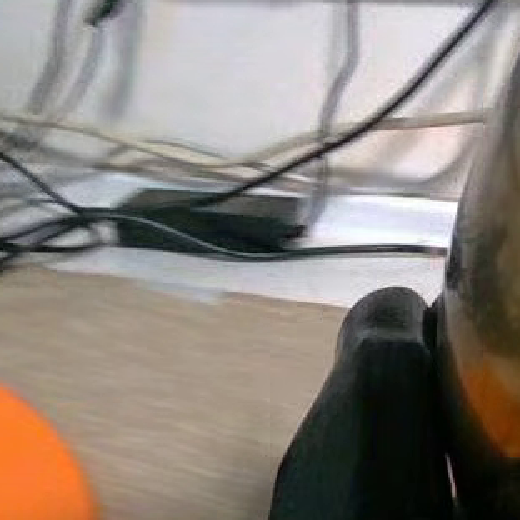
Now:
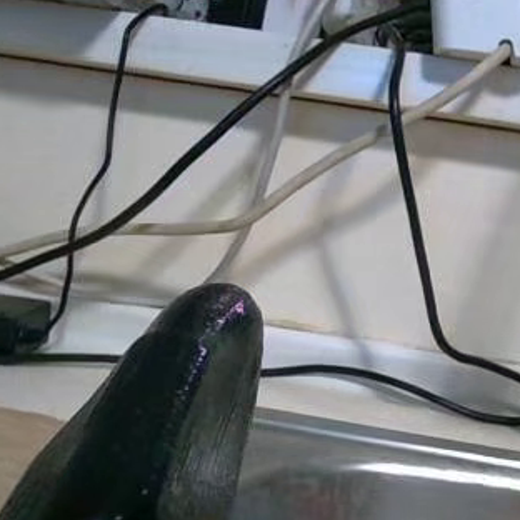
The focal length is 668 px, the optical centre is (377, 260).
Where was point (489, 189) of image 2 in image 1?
out of view
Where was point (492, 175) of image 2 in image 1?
out of view
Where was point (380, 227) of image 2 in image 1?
out of view
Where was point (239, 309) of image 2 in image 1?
on the gripper
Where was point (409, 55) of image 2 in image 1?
out of view
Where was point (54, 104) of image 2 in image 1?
[284, 3]
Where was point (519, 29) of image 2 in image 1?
out of view
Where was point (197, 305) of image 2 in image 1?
on the gripper
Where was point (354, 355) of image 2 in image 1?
out of view
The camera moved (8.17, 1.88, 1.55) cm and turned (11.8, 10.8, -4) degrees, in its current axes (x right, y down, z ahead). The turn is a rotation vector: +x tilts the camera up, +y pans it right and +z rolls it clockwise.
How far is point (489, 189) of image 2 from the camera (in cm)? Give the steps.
In image 1: out of view, so can't triangulate
Depth by eye ≈ 46.6 cm
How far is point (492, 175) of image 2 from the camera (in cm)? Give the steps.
In image 1: out of view, so can't triangulate
Depth by eye ≈ 46.5 cm
